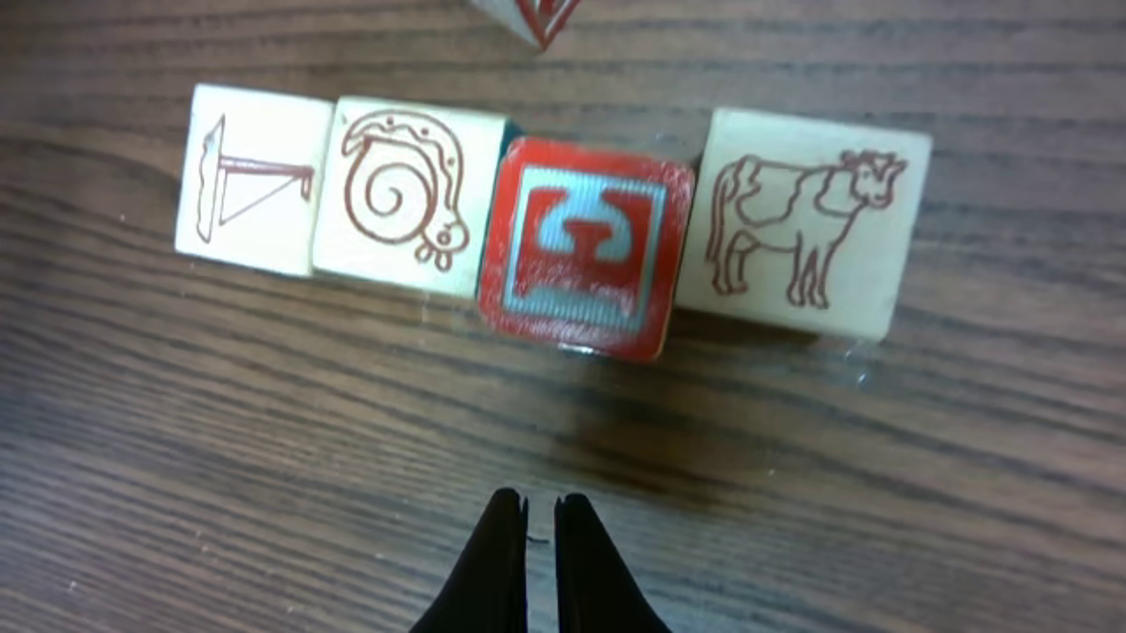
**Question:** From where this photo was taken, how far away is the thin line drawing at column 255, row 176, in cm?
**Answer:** Looks like 9.8 centimeters.

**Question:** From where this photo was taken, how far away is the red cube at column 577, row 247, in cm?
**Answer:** Looks like 8.7 centimeters.

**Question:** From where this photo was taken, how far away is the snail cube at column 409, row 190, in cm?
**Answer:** Looks like 9.2 centimeters.

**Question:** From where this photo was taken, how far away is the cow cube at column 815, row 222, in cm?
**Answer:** Looks like 8.0 centimeters.

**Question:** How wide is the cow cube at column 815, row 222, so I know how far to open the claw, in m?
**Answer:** About 0.030 meters, judging by the image.

